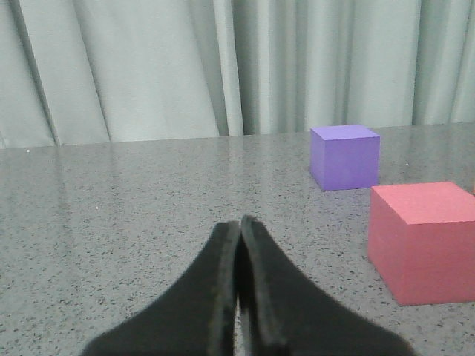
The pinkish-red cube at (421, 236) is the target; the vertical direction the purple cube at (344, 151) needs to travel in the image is down.
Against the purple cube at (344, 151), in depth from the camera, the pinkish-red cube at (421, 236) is closer.
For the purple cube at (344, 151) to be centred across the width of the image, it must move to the left.
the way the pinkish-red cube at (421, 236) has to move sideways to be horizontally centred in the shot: left.
